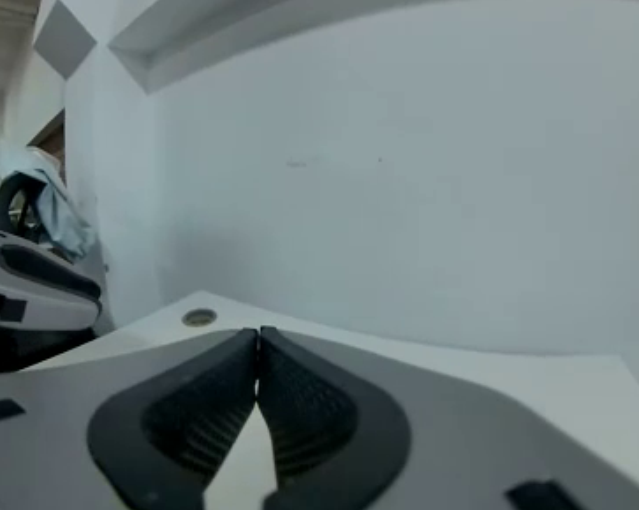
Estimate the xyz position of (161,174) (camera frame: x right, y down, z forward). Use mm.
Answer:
(-509, -247, 731)

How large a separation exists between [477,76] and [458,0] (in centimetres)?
15.0

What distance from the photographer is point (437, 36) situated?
0.368m

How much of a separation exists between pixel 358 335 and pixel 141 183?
0.791 meters

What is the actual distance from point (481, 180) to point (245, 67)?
1.858 feet

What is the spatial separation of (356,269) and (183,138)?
600 millimetres

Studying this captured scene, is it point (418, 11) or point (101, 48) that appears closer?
point (418, 11)

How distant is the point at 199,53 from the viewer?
1.807ft

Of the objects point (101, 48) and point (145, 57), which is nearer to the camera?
point (101, 48)

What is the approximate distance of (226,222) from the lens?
26.23 inches

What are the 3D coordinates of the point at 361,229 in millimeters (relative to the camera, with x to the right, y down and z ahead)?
(84, -49, 534)

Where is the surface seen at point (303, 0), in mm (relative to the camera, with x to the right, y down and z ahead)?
(-9, -546, 419)

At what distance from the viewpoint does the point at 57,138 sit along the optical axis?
1.117m

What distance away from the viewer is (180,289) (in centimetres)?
82.4

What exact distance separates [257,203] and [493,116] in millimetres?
514

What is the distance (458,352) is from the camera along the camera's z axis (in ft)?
1.366

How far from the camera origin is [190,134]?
639mm

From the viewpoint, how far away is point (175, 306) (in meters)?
0.510

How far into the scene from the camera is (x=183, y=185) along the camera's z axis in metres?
0.699

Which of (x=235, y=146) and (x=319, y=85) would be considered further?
(x=235, y=146)

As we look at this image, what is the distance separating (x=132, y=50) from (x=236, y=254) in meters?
0.769

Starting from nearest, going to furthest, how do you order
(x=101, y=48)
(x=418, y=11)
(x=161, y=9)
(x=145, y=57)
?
(x=418, y=11) → (x=161, y=9) → (x=101, y=48) → (x=145, y=57)

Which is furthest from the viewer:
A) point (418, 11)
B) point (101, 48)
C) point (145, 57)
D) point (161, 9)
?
point (145, 57)
